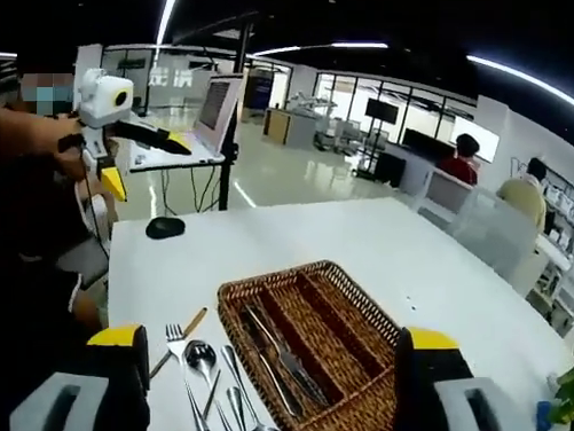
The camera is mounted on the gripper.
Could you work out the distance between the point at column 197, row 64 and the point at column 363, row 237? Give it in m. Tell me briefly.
Around 6.95 metres.

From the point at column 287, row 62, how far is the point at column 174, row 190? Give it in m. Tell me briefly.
Just about 5.36 metres.

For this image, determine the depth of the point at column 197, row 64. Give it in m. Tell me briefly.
That's 5.49 metres.

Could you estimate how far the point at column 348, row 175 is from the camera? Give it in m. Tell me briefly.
4.48 metres from the camera.

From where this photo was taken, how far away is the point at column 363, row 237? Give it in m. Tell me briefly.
0.73 metres or so.

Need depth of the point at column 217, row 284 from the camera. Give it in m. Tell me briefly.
I'd estimate 0.44 metres.

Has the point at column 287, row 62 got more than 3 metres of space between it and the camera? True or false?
true

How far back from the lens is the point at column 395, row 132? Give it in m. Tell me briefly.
Depth: 5.53 metres.

